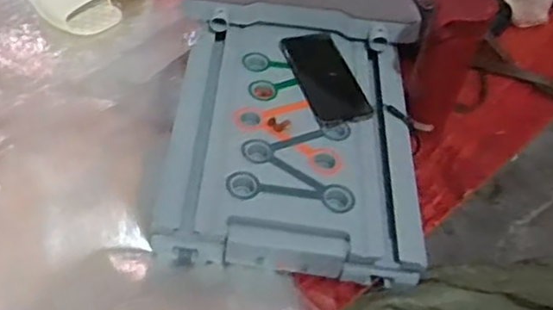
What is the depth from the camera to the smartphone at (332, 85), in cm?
84.8
